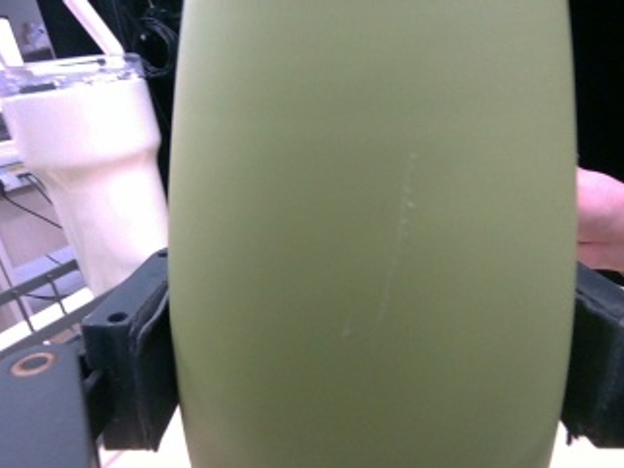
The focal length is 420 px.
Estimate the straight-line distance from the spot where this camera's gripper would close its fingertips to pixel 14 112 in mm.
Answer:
272

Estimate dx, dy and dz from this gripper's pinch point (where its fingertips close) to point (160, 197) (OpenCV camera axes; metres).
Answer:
(-0.133, -0.037, 0.230)

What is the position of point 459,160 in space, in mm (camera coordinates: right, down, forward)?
(17, -9, 49)

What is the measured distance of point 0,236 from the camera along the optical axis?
1.48m

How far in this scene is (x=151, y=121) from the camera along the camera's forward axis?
0.32 m

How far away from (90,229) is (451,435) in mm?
314

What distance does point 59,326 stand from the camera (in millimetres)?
274

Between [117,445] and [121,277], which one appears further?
[121,277]

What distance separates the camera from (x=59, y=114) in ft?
0.90

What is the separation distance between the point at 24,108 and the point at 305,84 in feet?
0.97

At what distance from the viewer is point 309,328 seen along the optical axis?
2.12 inches

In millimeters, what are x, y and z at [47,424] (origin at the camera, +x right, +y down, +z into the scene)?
(-32, 23, 51)

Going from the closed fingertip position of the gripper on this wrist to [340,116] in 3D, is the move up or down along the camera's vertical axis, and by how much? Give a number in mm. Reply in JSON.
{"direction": "up", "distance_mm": 21}

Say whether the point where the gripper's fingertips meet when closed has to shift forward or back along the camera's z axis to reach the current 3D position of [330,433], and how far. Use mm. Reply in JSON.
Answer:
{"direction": "back", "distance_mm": 56}

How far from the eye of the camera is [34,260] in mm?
1584

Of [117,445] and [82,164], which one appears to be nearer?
[117,445]

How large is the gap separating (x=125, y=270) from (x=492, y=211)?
1.061 feet

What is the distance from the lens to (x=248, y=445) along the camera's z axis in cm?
6.2

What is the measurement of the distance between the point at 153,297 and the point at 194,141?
33 millimetres

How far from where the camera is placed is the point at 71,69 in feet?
0.89

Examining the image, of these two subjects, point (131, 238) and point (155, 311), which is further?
point (131, 238)

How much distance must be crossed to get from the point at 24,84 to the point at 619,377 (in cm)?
32.8

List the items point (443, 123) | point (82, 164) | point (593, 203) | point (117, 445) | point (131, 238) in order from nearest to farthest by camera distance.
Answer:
point (443, 123), point (117, 445), point (593, 203), point (82, 164), point (131, 238)

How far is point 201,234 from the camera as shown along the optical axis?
5.8 centimetres

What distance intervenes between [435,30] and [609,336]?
0.06 metres

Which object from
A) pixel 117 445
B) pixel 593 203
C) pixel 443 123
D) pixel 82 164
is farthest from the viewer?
pixel 82 164

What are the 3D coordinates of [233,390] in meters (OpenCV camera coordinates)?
(-0.011, 0.022, 0.060)
